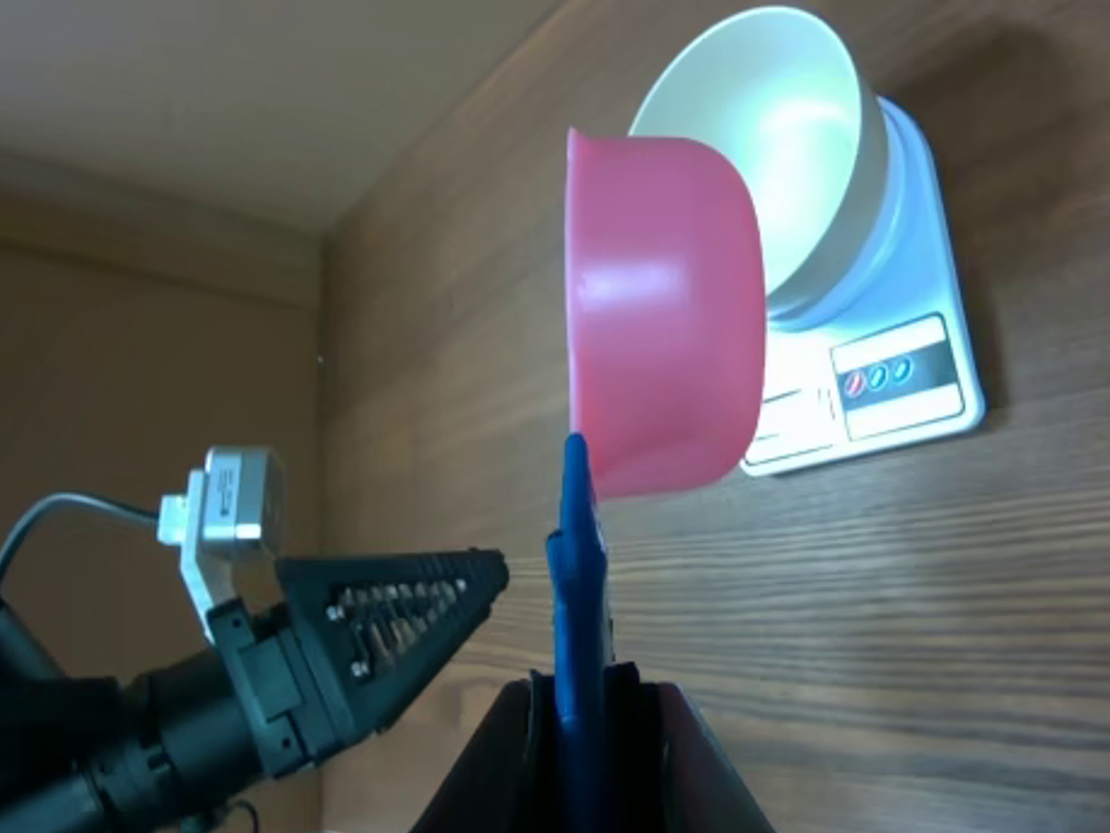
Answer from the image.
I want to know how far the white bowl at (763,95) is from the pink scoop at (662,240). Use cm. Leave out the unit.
36.5
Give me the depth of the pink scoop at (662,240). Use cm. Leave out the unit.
13.6
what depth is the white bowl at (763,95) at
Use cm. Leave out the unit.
45.1
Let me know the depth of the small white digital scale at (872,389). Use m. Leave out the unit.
0.431
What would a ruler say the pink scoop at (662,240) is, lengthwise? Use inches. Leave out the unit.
2.6
